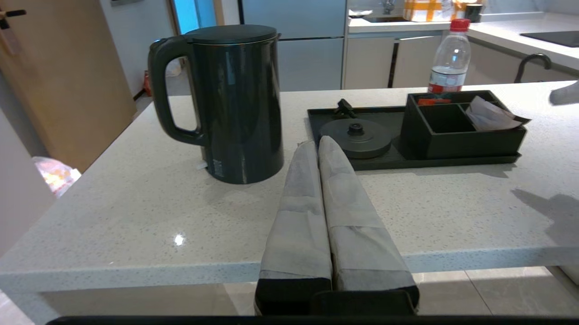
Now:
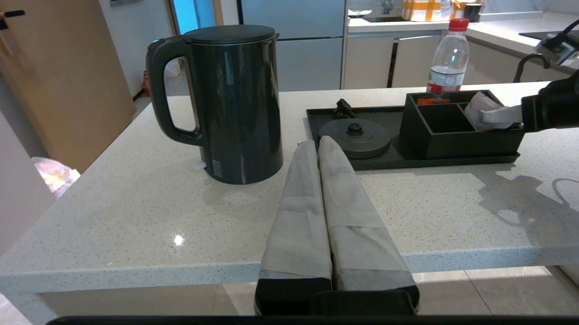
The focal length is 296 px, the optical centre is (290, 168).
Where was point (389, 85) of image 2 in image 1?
[389, 85]
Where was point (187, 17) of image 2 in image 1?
[188, 17]
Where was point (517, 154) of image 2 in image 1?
[518, 155]
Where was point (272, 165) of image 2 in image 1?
[272, 165]
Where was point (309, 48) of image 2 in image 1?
[309, 49]
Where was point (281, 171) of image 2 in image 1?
[282, 171]
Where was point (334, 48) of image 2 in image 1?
[335, 48]
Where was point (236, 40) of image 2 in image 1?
[237, 40]
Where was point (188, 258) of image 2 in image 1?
[189, 257]
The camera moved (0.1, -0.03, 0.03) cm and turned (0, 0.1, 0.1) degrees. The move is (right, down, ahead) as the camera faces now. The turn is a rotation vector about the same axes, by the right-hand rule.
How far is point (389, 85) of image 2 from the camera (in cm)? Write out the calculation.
In image 1: (389, 85)
Lens distortion: small
Corrected for the turn = (389, 85) rotated by (0, -0.1, -0.1) degrees = (388, 85)
Shift in x = 388 - 389 = -1 px, too small to triangulate
Depth by eye ~ 209.7 cm
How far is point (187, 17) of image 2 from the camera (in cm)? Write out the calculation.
In image 1: (188, 17)
Lens distortion: small
Corrected for the turn = (188, 17) rotated by (0, -0.1, -0.1) degrees = (187, 17)
Shift in x = 187 - 187 = 0 px, too small to triangulate
Depth by eye ~ 406.0 cm
